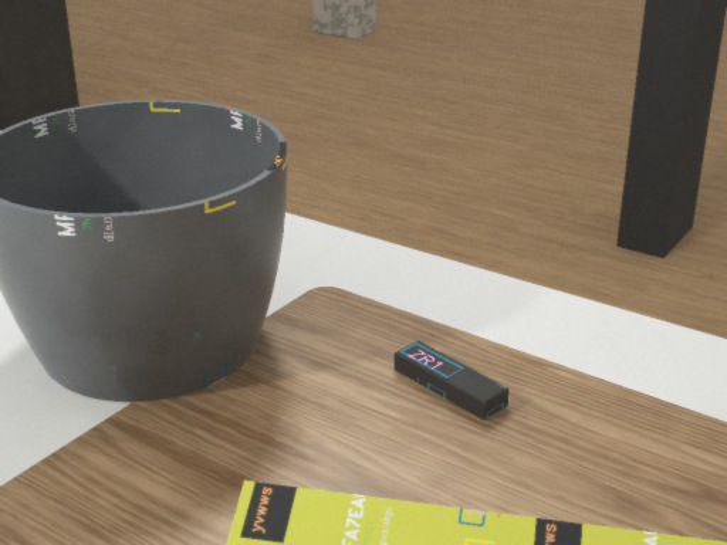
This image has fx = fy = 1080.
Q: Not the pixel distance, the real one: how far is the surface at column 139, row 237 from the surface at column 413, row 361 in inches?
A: 6.1
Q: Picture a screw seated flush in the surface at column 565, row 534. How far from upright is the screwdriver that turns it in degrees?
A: 22
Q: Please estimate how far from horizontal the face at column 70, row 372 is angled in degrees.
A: 72
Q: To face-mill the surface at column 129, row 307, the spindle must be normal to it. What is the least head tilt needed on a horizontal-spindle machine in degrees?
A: 9
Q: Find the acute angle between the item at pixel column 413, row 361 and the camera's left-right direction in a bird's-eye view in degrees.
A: 47
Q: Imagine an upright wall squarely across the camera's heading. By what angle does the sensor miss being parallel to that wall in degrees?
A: 28
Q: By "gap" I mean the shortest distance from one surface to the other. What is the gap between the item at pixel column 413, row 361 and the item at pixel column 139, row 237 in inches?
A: 2.7
